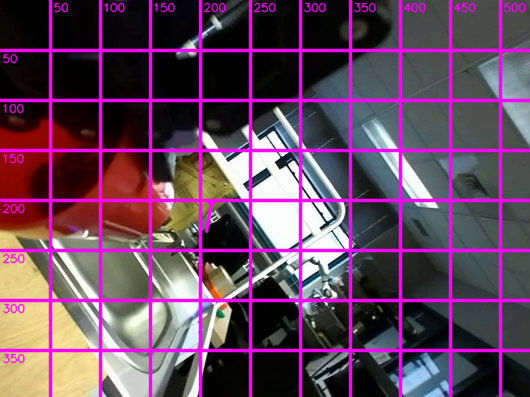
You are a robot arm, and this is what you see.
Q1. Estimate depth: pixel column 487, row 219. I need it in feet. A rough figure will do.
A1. 12

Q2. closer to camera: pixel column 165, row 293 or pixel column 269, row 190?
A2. pixel column 165, row 293

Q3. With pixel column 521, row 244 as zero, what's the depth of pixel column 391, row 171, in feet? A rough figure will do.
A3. 4

